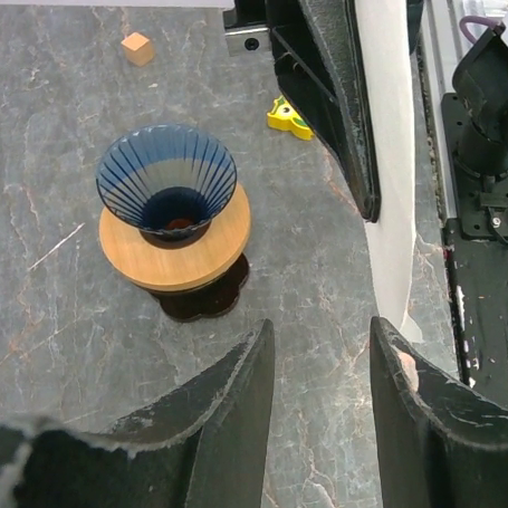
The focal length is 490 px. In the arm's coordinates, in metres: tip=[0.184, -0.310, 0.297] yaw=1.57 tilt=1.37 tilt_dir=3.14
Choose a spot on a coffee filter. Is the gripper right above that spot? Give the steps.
Coffee filter: at (391, 168)
Going straight down, the gripper lands at: (329, 453)
Gap right in the image ≈ 0.022 m
Gap up in the image ≈ 0.041 m
Image right, in the arm's axes = (cos(yaw), sin(yaw)) = (cos(1.57), sin(1.57)) = (0.001, 1.000)
Image up, in the arm's axes = (-sin(yaw), cos(yaw)) = (-1.000, 0.001)
Move = gap right · image right + gap up · image up = 0.022 · (0.001, 1.000) + 0.041 · (-1.000, 0.001) = (-0.041, 0.022) m
Goal = tip + move = (0.184, -0.310) + (-0.041, 0.022) = (0.143, -0.288) m
Distance to move = √((-0.041)² + 0.022²) = 0.047 m
Lined up (within 0.02 m)? 0.047 ≥ 0.02, so no
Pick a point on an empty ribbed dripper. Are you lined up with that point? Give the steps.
Empty ribbed dripper: at (166, 179)
Going straight down, the gripper lands at: (329, 453)
Gap right in the image ≈ -0.126 m
Gap up in the image ≈ 0.191 m
Image right, in the arm's axes = (cos(yaw), sin(yaw)) = (cos(1.57), sin(1.57)) = (0.001, 1.000)
Image up, in the arm's axes = (-sin(yaw), cos(yaw)) = (-1.000, 0.001)
Move = gap right · image right + gap up · image up = -0.126 · (0.001, 1.000) + 0.191 · (-1.000, 0.001) = (-0.191, -0.126) m
Goal = tip + move = (0.184, -0.310) + (-0.191, -0.126) = (-0.007, -0.436) m
Distance to move = √((-0.191)² + (-0.126)²) = 0.229 m
Lined up (within 0.02 m)? 0.229 ≥ 0.02, so no
